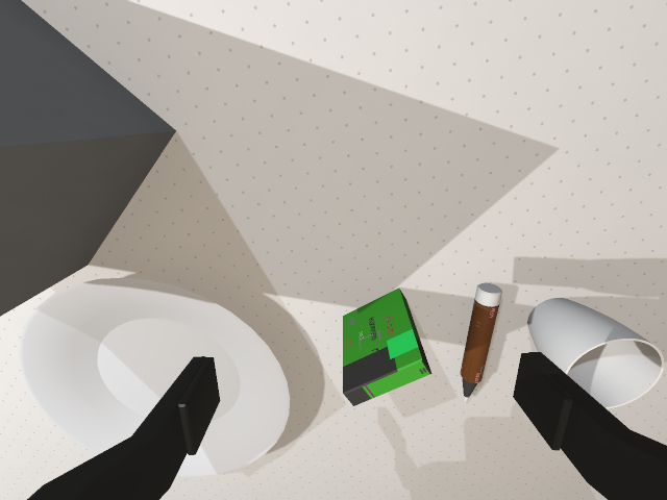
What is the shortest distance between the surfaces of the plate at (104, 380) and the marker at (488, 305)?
0.134 m
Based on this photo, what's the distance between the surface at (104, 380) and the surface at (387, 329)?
0.245 m
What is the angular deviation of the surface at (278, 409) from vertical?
66 degrees
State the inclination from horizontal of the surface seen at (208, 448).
24 degrees
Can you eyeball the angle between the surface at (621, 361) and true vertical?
6 degrees
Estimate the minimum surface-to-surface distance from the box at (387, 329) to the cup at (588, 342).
0.083 m
